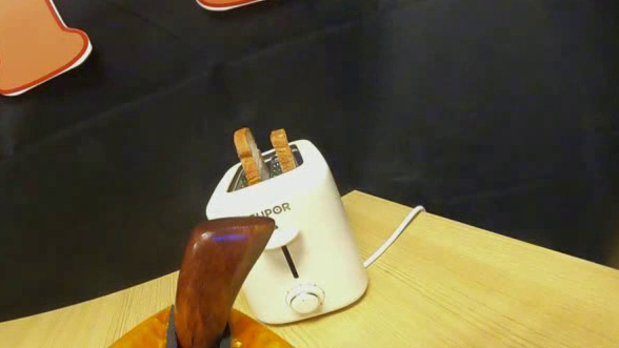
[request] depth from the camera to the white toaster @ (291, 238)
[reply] around 26.4 cm
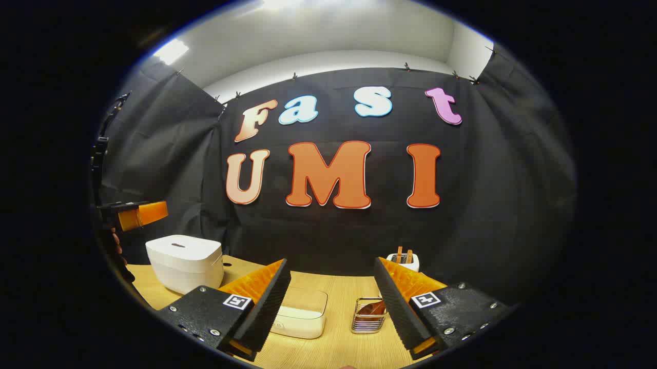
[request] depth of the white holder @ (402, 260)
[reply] around 49.4 cm
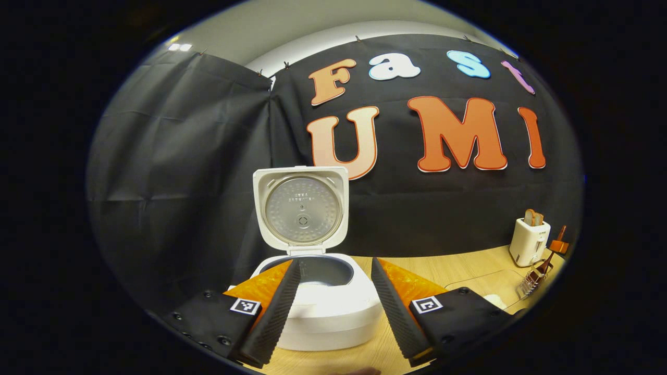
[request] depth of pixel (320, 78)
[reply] around 72.0 cm
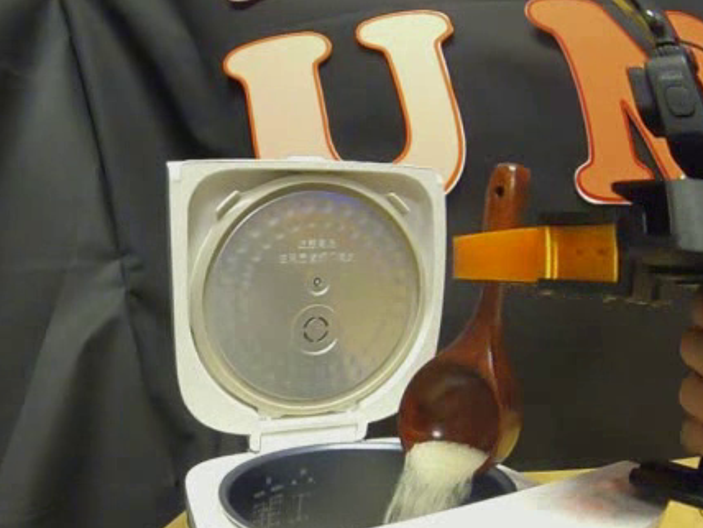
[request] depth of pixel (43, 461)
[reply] around 59.1 cm
